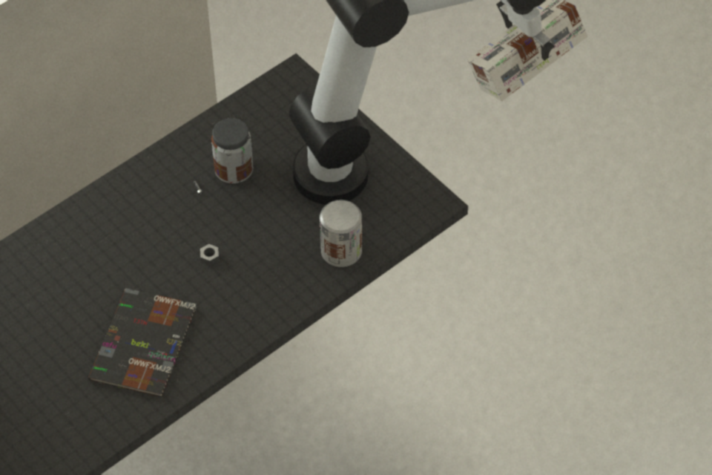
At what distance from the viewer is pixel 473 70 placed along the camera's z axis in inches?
137.50

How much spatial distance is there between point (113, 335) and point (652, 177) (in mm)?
1621

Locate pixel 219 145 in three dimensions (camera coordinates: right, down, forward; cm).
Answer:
(-24.8, -16.8, 341.0)

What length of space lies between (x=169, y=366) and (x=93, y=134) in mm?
859

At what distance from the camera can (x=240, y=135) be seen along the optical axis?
341.7cm

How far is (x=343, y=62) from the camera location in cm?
322.3

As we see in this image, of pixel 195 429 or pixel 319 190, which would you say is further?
pixel 195 429

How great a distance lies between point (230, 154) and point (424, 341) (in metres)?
0.900

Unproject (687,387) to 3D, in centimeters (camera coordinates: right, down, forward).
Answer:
(71.9, 32.5, 406.5)

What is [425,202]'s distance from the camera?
3466mm

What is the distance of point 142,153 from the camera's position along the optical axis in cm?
353.9

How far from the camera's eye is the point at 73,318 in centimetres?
331.7

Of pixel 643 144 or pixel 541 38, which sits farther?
pixel 643 144

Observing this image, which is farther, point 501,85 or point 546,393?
point 546,393

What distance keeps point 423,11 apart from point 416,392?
1.120 meters

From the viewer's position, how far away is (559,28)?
3.477m

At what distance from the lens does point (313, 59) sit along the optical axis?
4634 mm
